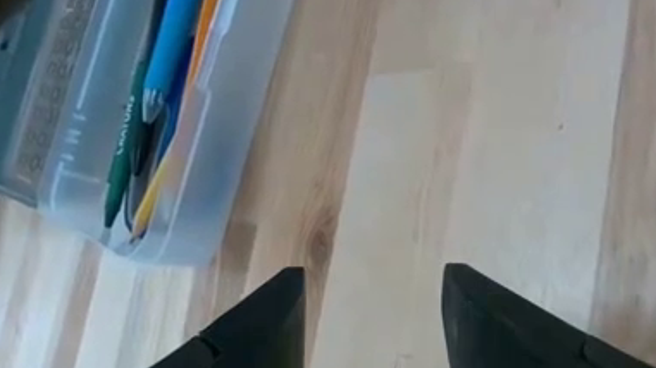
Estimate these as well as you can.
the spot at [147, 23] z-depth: 31.9 centimetres
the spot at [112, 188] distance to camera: 26.9 centimetres
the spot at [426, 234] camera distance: 17.0 centimetres
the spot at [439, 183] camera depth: 17.2 centimetres
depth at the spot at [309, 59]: 23.0 centimetres
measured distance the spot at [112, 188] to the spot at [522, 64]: 19.6 centimetres
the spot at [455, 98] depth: 17.5 centimetres
